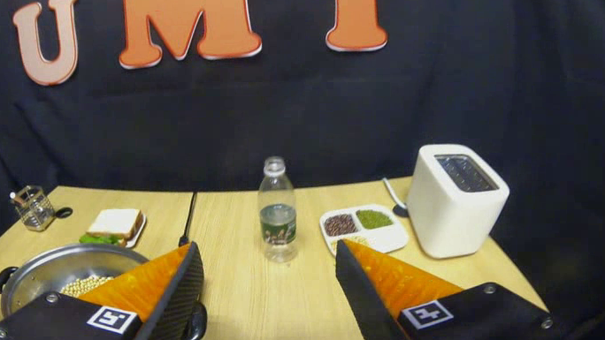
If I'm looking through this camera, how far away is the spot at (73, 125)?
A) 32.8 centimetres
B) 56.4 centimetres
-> B
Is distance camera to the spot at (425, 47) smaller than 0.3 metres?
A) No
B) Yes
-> A
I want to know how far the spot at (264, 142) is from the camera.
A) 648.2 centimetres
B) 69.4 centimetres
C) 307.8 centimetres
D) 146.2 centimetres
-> B
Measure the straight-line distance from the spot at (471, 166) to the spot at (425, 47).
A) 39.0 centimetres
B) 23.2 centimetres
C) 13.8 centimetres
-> A
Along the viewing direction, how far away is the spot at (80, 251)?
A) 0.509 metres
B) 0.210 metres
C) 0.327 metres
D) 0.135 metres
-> C
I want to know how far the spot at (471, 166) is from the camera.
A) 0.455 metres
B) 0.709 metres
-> A
